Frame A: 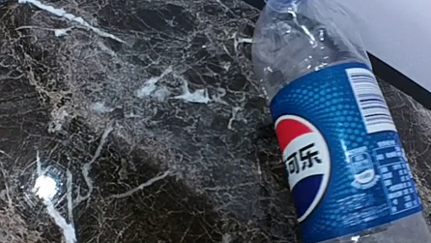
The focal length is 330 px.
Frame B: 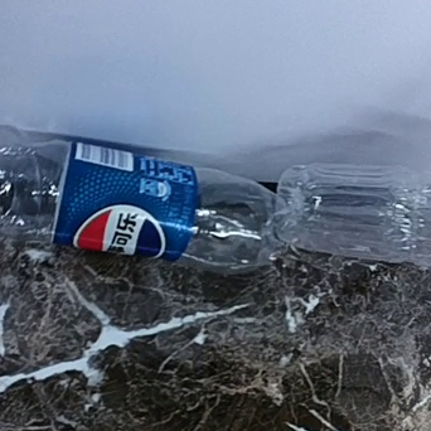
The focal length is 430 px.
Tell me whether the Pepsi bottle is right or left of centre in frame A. Right
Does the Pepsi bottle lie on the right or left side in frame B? Left
